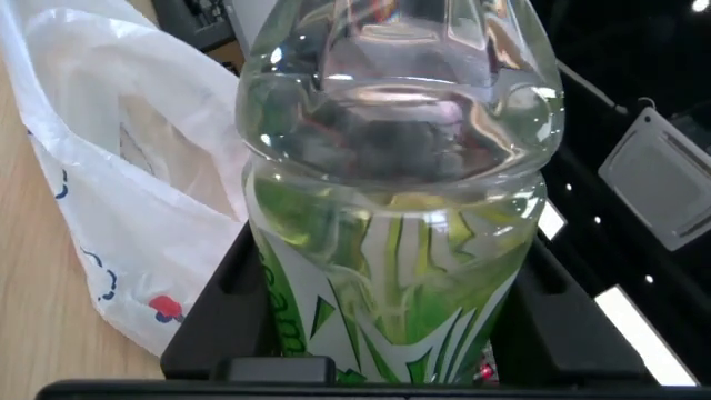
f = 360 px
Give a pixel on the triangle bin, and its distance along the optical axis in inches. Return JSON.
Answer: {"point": null, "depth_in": null}
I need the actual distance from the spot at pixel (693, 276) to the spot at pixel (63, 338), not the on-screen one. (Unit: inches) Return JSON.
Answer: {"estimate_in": 128.9}
